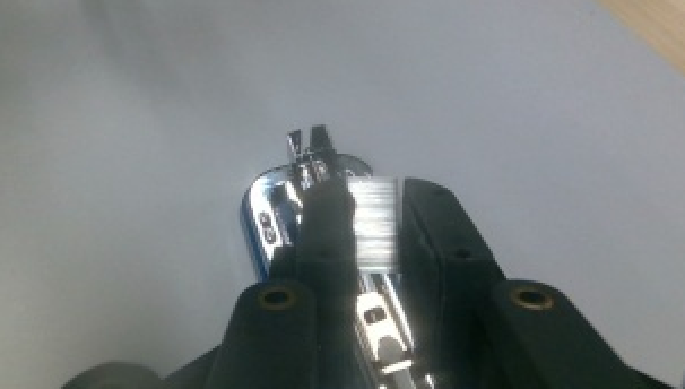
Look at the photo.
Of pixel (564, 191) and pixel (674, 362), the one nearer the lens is pixel (674, 362).
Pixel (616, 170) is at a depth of 22.9cm.
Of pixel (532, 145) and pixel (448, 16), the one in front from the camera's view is pixel (532, 145).
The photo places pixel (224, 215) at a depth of 20.4cm.
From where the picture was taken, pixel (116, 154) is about 21.9cm away.
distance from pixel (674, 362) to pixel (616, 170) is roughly 8.7cm
